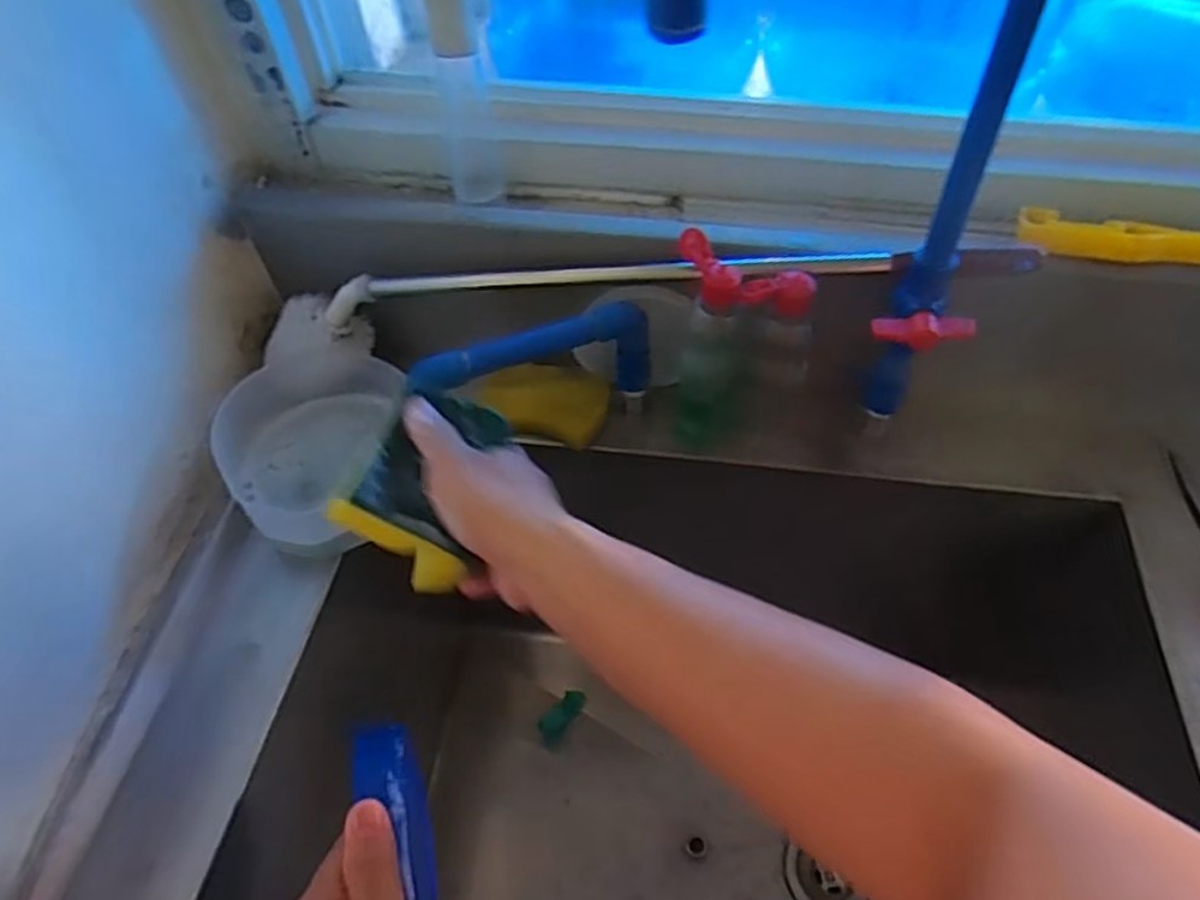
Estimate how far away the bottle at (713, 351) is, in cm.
58.7
